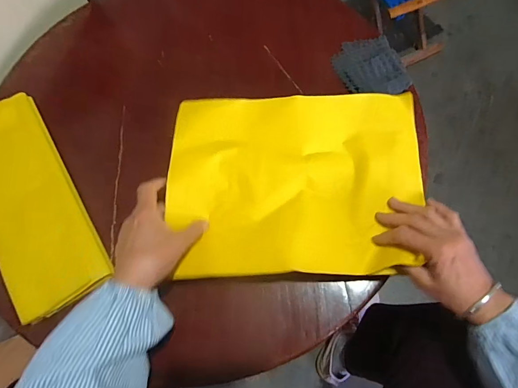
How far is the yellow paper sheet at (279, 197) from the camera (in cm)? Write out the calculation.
Edges: (166, 185), (423, 185)
Real span ≈ 36.5 cm
Apparent span = 423 − 166 = 257 px
Focal length ≈ 330 px
Distance from the camera = focal length × real span / apparent span = 330 × 36.5 / 257 = 46.9 cm
